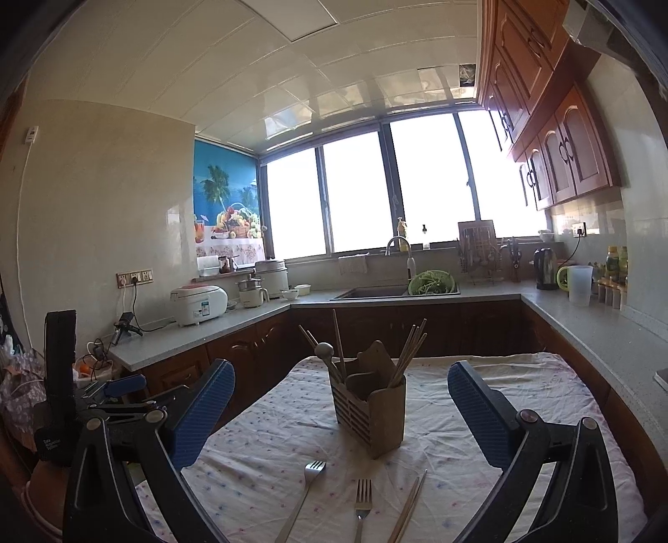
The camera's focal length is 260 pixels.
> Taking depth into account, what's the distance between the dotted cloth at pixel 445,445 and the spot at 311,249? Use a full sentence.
As the crow flies, the dotted cloth at pixel 445,445 to the spot at 311,249 is 2.22 meters.
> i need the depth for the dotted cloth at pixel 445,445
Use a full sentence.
The dotted cloth at pixel 445,445 lies at roughly 0.35 meters from the camera.
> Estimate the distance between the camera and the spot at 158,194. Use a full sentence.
The camera is separated from the spot at 158,194 by 1.30 meters.
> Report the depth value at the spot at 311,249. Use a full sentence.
The estimated depth of the spot at 311,249 from the camera is 2.43 meters.
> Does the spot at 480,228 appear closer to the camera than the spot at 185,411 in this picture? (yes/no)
No.
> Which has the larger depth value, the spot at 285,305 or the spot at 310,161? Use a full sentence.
Comparing the spot at 285,305 with the spot at 310,161, the object at greater depth is the spot at 310,161.
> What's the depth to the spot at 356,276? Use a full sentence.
The range from the camera to the spot at 356,276 is 2.05 meters.
